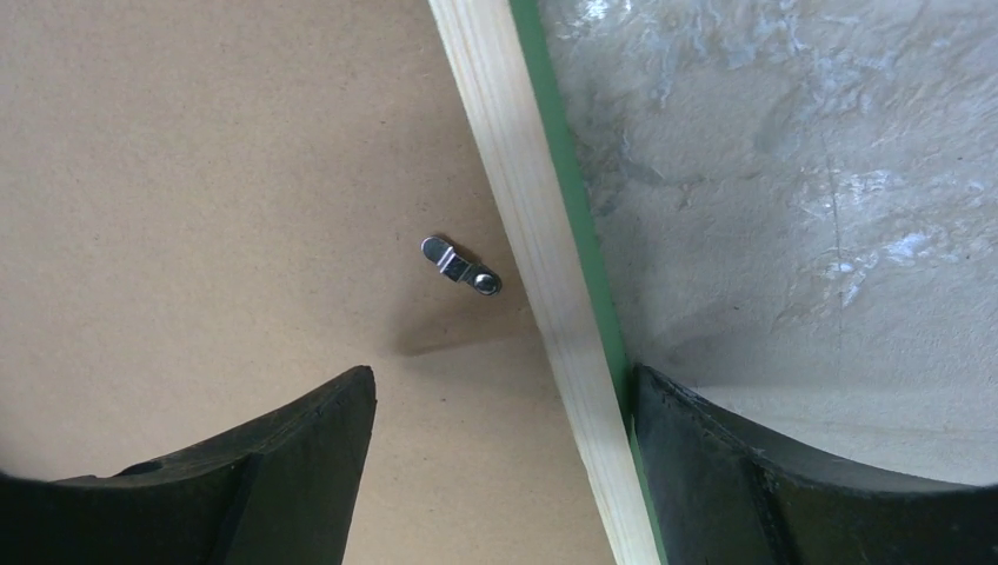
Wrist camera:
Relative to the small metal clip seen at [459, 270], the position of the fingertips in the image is lower.
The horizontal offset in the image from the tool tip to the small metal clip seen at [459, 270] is 1.0 cm to the left.
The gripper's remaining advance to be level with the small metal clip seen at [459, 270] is 2.2 cm.
